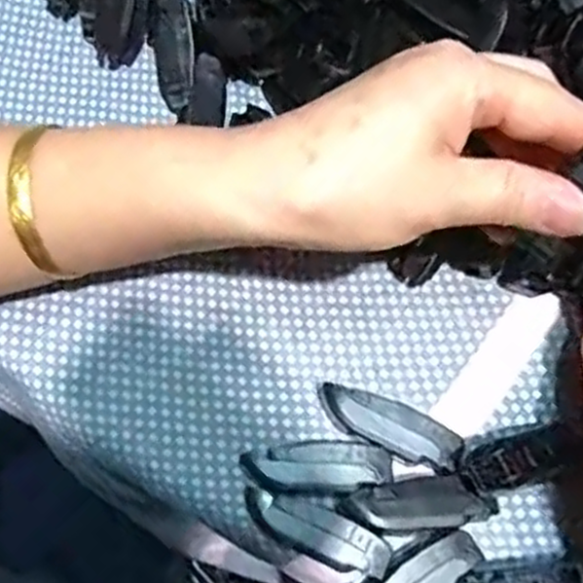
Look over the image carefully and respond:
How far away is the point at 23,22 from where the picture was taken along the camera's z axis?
36.1 centimetres

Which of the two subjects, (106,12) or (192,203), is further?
(106,12)

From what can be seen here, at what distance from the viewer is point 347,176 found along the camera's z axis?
0.227 metres

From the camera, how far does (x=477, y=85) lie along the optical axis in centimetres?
23.3

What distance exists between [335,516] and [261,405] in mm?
52

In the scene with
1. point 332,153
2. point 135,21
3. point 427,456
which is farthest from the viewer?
point 135,21

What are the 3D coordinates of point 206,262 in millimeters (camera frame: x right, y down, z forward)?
(-36, -12, 329)

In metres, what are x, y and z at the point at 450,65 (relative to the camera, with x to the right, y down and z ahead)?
(0.046, -0.066, 0.231)

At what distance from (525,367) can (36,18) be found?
27.3 cm

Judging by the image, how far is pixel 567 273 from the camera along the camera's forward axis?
0.324m

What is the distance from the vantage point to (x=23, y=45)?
14.14 inches

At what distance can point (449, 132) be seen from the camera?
0.772 ft

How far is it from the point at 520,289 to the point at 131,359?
6.42 inches

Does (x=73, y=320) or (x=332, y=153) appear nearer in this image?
(x=332, y=153)

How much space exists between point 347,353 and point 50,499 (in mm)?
296

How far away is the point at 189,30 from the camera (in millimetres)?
332

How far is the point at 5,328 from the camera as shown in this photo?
313 mm

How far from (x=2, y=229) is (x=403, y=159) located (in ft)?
0.480

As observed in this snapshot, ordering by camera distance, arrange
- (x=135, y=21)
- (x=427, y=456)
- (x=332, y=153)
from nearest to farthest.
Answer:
(x=332, y=153) < (x=427, y=456) < (x=135, y=21)

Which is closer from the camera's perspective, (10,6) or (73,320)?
(73,320)

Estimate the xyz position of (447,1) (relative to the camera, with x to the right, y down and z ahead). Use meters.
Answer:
(0.065, -0.122, 0.328)

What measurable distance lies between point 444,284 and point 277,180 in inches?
5.06

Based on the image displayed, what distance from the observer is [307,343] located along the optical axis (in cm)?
32.4
